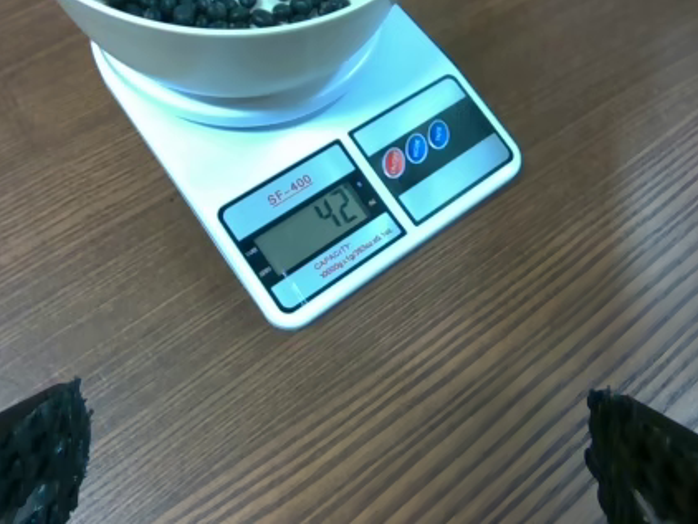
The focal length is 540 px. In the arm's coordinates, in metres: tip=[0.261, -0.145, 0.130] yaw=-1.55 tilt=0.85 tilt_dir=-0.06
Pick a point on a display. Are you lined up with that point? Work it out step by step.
Display: pixel (333, 215)
Where the gripper would land, going straight down: (315, 436)
Offset right in the picture ≈ 0.005 m
Offset up in the picture ≈ 0.093 m
Picture right, in the arm's axes = (cos(yaw), sin(yaw)) = (cos(-1.55), sin(-1.55)) = (0.021, -1.000)
Picture up, in the arm's axes = (-sin(yaw), cos(yaw)) = (1.000, 0.021)
Move = offset right · picture right + offset up · picture up = 0.005 · (0.021, -1.000) + 0.093 · (1.000, 0.021) = (0.093, -0.003) m
Target = tip + move = (0.261, -0.145) + (0.093, -0.003) = (0.354, -0.148) m
Distance to move = √(0.093² + (-0.003)²) = 0.093 m
Lined up (within 0.02 m)? 0.093 ≥ 0.02, so no
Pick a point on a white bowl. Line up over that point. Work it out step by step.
White bowl: pixel (240, 63)
Where the gripper would land, going straight down: (315, 436)
Offset right in the picture ≈ -0.034 m
Offset up in the picture ≈ 0.120 m
Picture right, in the arm's axes = (cos(yaw), sin(yaw)) = (cos(-1.55), sin(-1.55)) = (0.021, -1.000)
Picture up, in the arm's axes = (-sin(yaw), cos(yaw)) = (1.000, 0.021)
Move = offset right · picture right + offset up · picture up = -0.034 · (0.021, -1.000) + 0.120 · (1.000, 0.021) = (0.119, 0.037) m
Target = tip + move = (0.261, -0.145) + (0.119, 0.037) = (0.380, -0.108) m
Distance to move = √(0.119² + 0.037²) = 0.125 m
Lined up before moving (within 0.02 m)? 0.125 ≥ 0.02, so no
